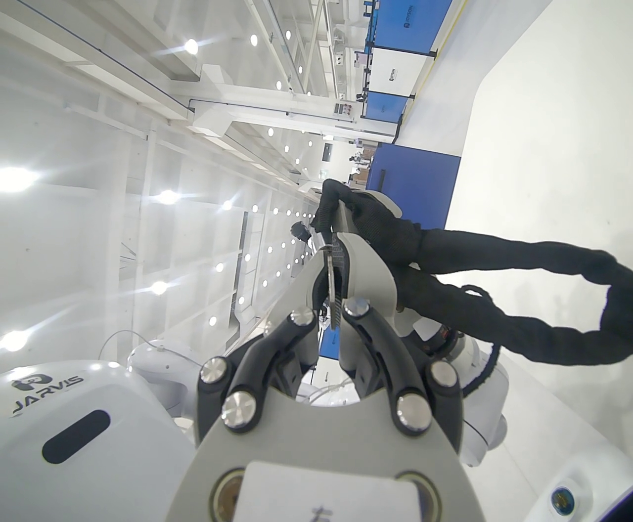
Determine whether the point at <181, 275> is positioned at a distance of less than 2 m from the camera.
no
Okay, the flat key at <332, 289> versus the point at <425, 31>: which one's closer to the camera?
the flat key at <332, 289>
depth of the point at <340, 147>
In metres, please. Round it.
about 5.2 m
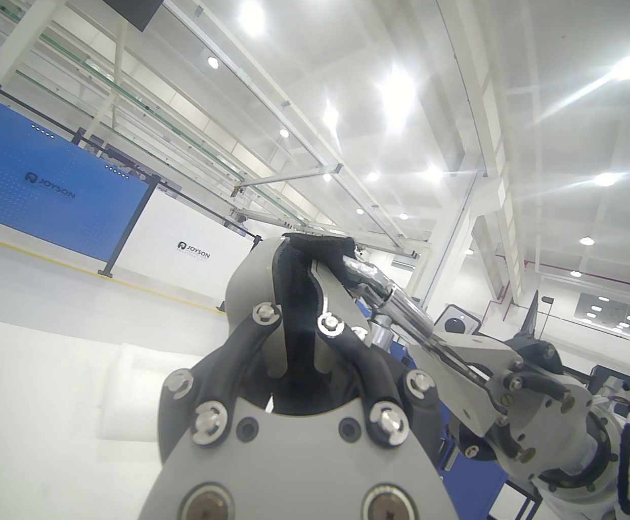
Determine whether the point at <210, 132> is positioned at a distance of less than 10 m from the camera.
yes
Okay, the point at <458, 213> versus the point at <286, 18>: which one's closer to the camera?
the point at <286, 18>
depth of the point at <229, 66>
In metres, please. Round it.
about 3.6 m
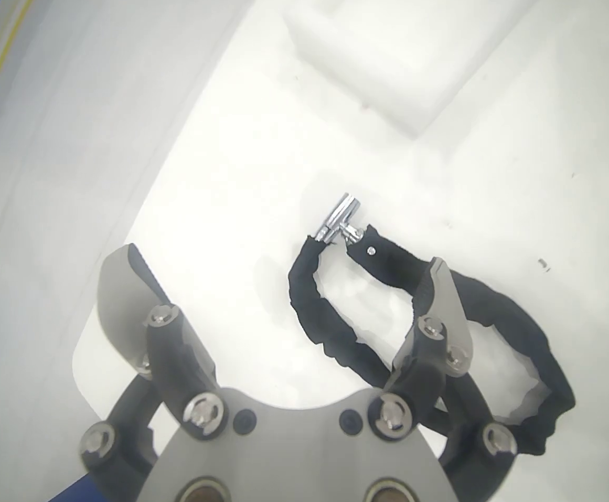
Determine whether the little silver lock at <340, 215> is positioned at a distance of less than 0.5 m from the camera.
yes
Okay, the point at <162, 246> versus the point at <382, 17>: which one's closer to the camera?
the point at <382, 17>
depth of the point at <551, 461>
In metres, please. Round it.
about 0.2 m
